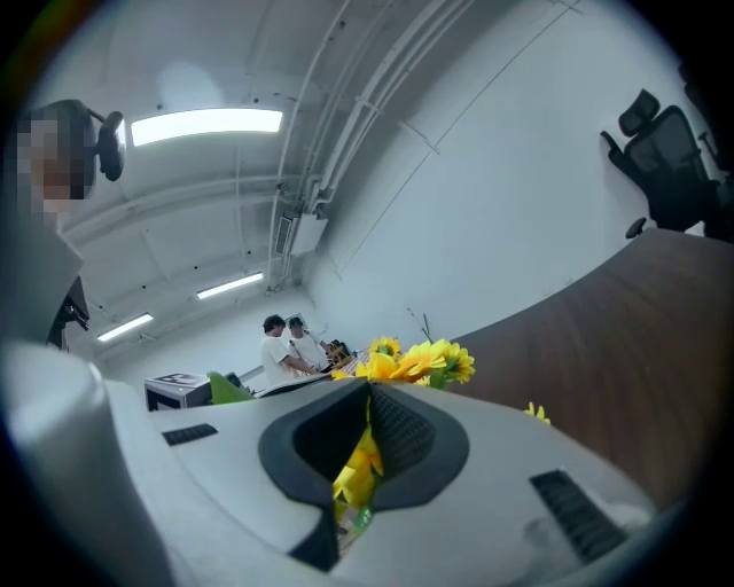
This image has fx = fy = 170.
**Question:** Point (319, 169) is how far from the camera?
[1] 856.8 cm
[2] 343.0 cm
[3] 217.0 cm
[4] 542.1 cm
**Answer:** 3

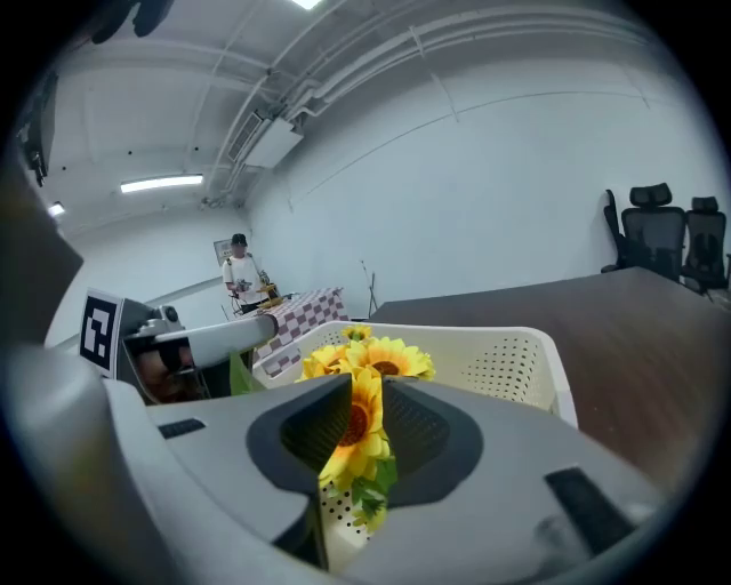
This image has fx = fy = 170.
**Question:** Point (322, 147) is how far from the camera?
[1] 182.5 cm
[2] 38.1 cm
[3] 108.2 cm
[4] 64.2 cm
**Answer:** 1

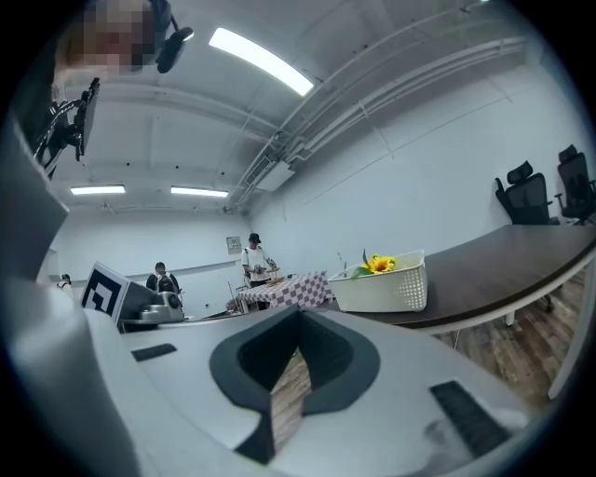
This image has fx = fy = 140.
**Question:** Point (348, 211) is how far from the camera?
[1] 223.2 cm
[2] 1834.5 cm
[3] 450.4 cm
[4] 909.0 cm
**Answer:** 1

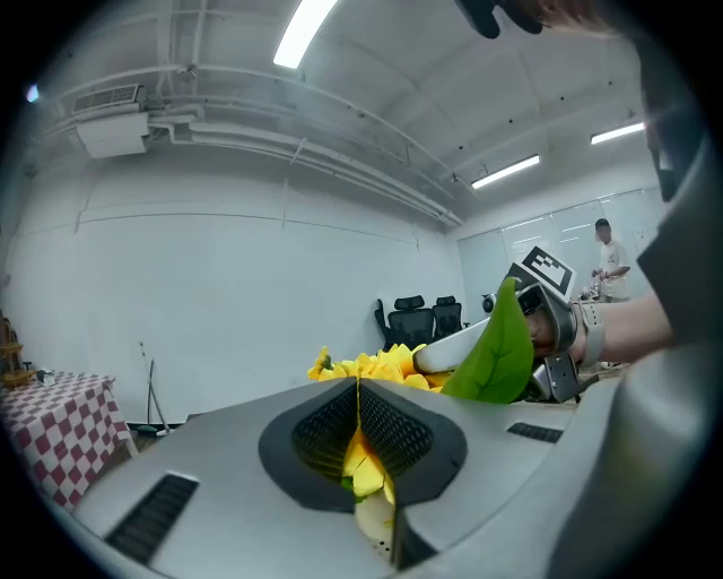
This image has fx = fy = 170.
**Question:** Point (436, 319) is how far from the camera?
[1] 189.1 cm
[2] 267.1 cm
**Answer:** 2

